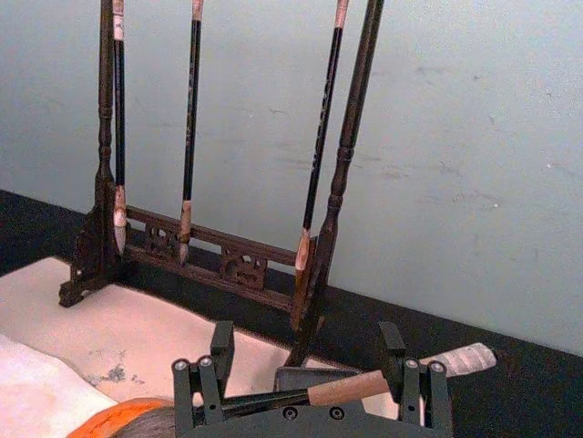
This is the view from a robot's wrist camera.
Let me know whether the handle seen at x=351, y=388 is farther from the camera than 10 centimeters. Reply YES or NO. YES.
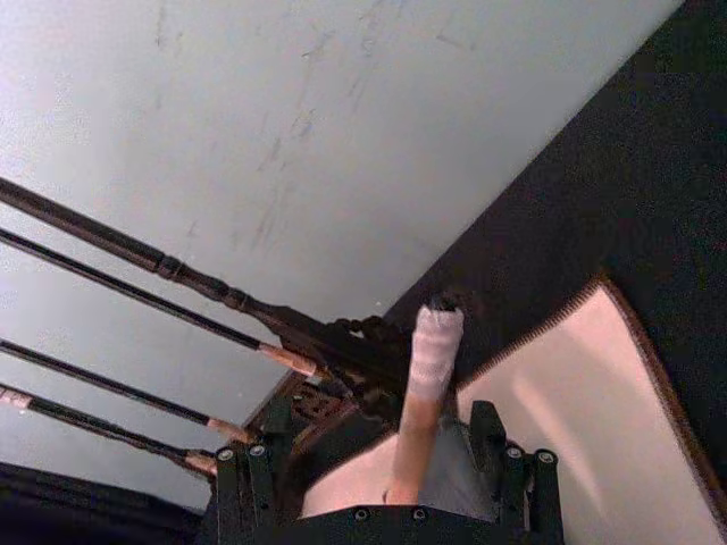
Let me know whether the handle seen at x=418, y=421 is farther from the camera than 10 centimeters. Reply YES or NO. YES.
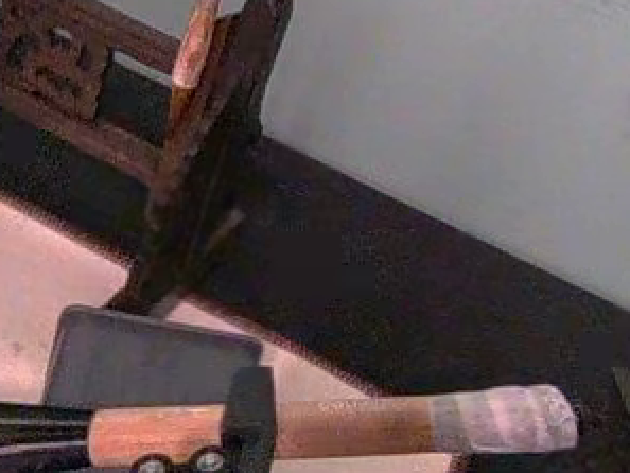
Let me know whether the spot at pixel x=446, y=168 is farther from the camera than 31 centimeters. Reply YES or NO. YES.
